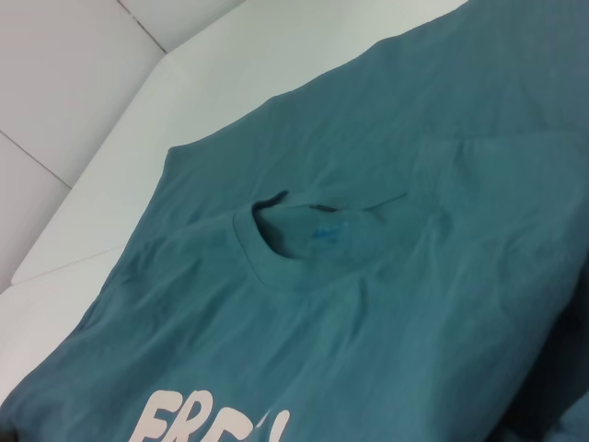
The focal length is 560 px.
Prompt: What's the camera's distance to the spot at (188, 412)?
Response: Roughly 38.1 centimetres.

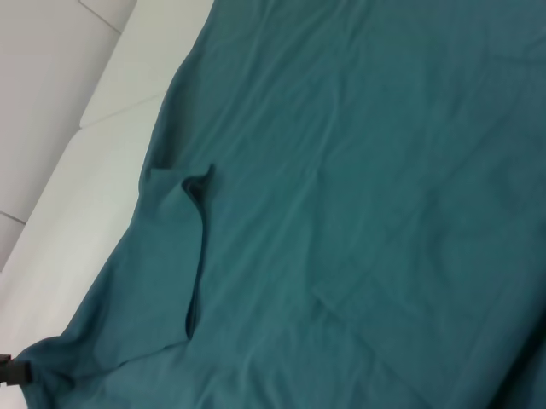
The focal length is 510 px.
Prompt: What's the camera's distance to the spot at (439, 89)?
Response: Roughly 32.4 centimetres.

